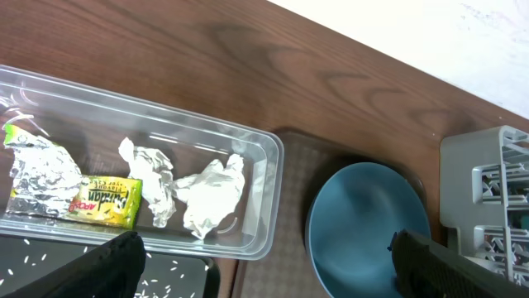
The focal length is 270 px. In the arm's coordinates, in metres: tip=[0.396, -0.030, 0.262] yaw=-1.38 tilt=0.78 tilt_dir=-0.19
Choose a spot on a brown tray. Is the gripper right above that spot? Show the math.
Brown tray: at (279, 276)
Spot straight below the gripper: (194, 225)
Error right in the image ≈ 0.119 m
Error up in the image ≈ -0.067 m
Image right, in the arm's axes = (cos(yaw), sin(yaw)) = (cos(-1.38), sin(-1.38)) = (0.190, -0.982)
Image up, in the arm's axes = (-sin(yaw), cos(yaw)) = (0.982, 0.190)
Move = error right · image right + error up · image up = 0.119 · (0.190, -0.982) + (-0.067) · (0.982, 0.190) = (-0.043, -0.130) m
Target = tip + move = (0.396, -0.030) + (-0.043, -0.130) = (0.353, -0.160) m
Distance to move = √((-0.043)² + (-0.130)²) = 0.137 m
Lined up (within 0.02 m)? 0.137 ≥ 0.02, so no
